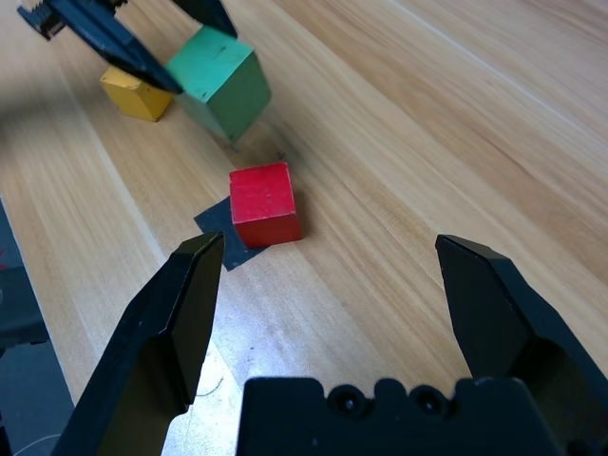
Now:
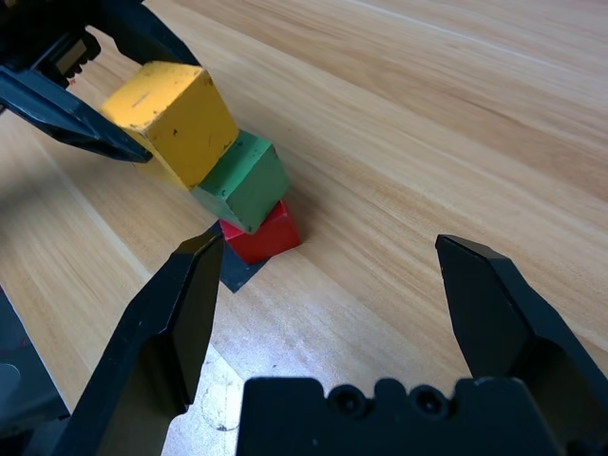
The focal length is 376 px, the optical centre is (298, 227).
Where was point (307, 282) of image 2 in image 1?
[298, 277]
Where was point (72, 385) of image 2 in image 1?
[59, 322]
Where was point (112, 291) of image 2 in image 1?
[112, 242]
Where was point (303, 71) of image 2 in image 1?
[338, 69]
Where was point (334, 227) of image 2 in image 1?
[335, 231]
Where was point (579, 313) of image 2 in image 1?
hidden
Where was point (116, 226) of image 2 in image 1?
[126, 179]
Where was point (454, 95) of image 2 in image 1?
[476, 131]
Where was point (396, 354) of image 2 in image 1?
[365, 362]
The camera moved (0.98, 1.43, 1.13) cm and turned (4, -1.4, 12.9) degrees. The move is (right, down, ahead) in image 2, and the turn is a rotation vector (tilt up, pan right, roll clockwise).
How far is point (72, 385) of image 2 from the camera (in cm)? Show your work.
Match in image 1: (59, 322)
Lens distortion: small
Without the rotation = (59, 322) rotated by (-4, 1.4, -12.9) degrees = (96, 400)
Shift in x = 96 - 72 = 24 px
Pixels from centre = 96 - 298 = -202 px
Depth = (focal length × move right - pixels from centre × move ahead) / shift = (376 × 0.98 - (-202) × 1.13) / 24 = (368.48 - (-228.26)) / 24 = 596.74 / 24 = 24.9 cm
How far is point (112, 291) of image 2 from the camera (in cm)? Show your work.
Match in image 1: (112, 242)
Lens distortion: small
Without the rotation = (112, 242) rotated by (-4, 1.4, -12.9) degrees = (133, 308)
Shift in x = 133 - 112 = 21 px
Pixels from centre = 133 - 298 = -165 px
Depth = (focal length × move right - pixels from centre × move ahead) / shift = (376 × 0.98 - (-165) × 1.13) / 21 = (368.48 - (-186.45)) / 21 = 554.93 / 21 = 26.4 cm
